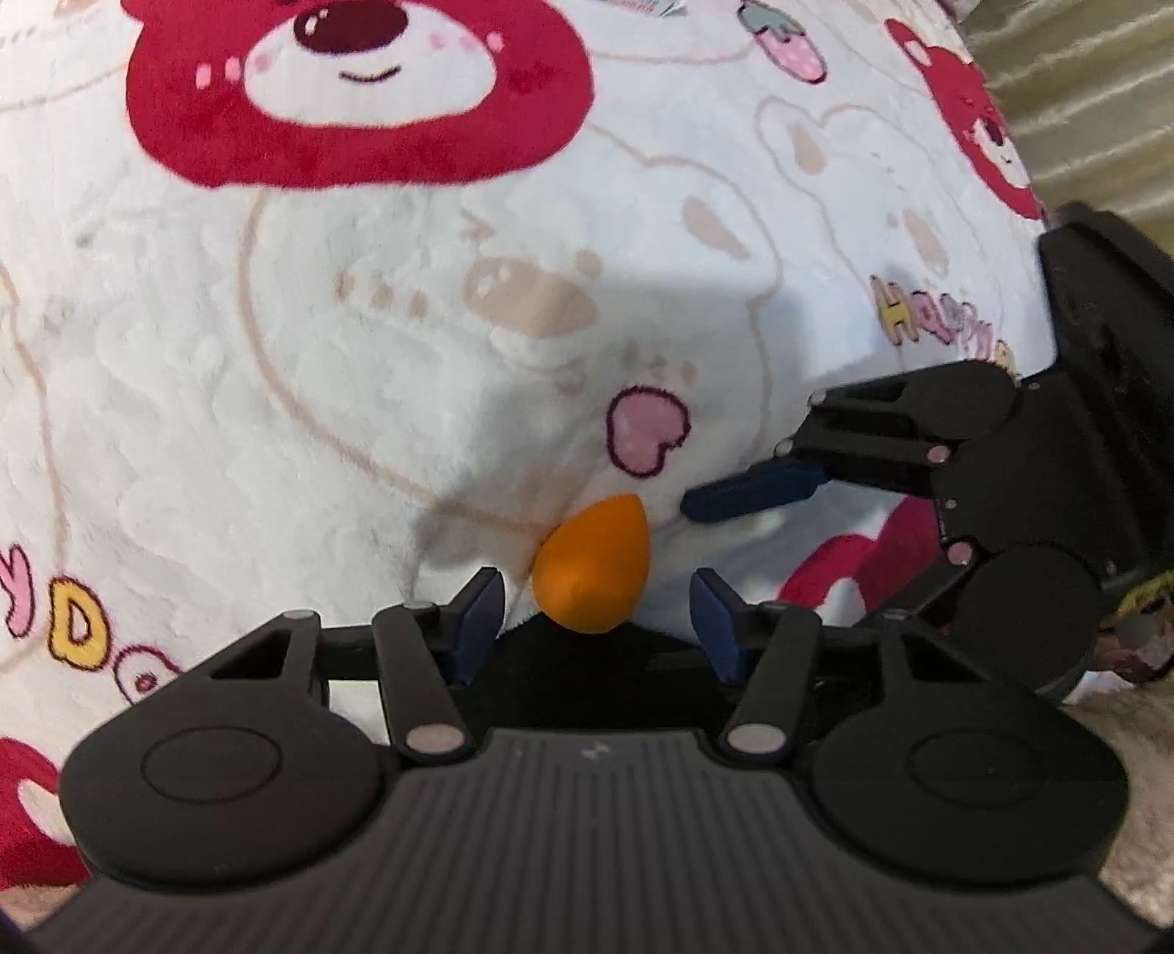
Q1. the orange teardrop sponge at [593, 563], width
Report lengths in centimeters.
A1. about 4.6 cm

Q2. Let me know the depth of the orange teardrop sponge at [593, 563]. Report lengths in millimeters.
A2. about 179 mm

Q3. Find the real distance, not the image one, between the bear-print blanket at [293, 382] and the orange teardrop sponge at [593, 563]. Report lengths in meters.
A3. about 0.118 m

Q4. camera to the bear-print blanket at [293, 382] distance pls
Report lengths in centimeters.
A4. about 16.3 cm

